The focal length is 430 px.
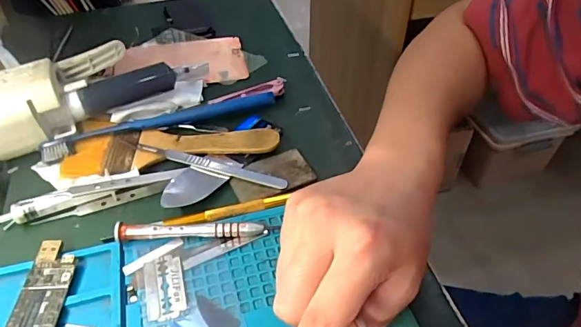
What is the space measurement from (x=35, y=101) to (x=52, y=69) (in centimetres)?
5.5

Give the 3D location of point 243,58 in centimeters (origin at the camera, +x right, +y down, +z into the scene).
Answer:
(-4.6, -10.3, 42.4)

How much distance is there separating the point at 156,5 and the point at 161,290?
37.4cm

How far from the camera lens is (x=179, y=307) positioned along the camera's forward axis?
251 millimetres

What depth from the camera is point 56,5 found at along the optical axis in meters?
0.49

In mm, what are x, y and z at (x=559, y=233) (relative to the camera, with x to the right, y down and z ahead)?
(724, 189, 1165)

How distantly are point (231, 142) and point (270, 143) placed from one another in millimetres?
30

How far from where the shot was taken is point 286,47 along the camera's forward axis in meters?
0.44

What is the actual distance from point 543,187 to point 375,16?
0.75m

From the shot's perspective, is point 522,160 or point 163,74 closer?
point 163,74

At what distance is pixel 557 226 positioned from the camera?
117.9 centimetres

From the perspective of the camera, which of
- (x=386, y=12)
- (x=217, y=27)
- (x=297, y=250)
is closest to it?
(x=297, y=250)

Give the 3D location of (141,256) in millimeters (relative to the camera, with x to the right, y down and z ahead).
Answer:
(-96, 59, 277)

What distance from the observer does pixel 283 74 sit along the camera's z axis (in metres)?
0.41

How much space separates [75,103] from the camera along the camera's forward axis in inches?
12.96

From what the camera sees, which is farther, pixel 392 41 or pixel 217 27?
pixel 392 41

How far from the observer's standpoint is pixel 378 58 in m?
0.99

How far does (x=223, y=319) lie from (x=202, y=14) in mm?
354

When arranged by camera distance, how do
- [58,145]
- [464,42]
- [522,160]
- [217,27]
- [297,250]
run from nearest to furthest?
[297,250] → [58,145] → [464,42] → [217,27] → [522,160]

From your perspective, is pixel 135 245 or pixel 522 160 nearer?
pixel 135 245

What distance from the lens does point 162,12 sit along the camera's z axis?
495 millimetres

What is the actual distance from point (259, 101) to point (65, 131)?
15.6 cm

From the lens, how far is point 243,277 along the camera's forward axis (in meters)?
0.27
